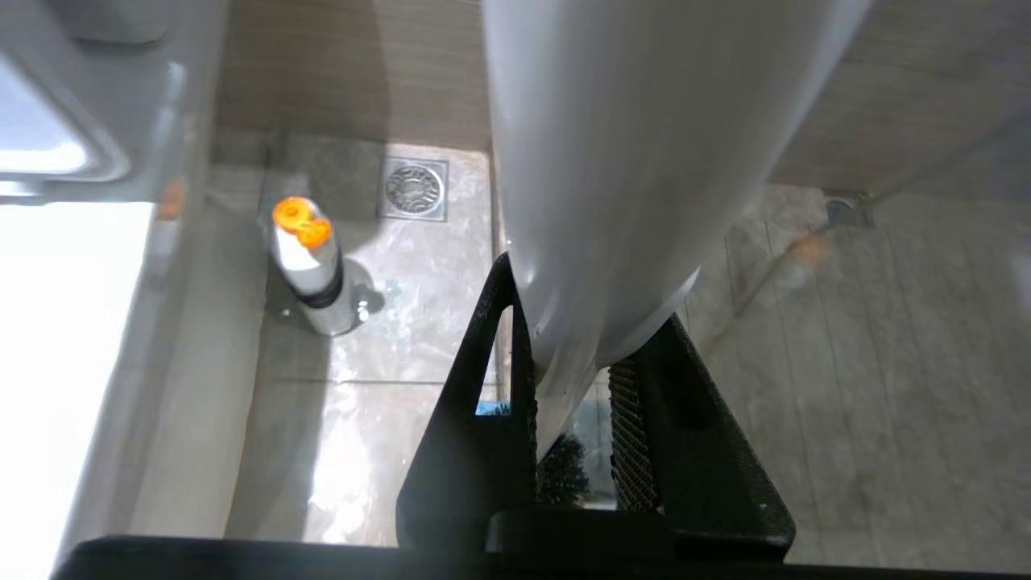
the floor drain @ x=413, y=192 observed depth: 77.5 cm
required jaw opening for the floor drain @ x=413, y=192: 9.5 cm
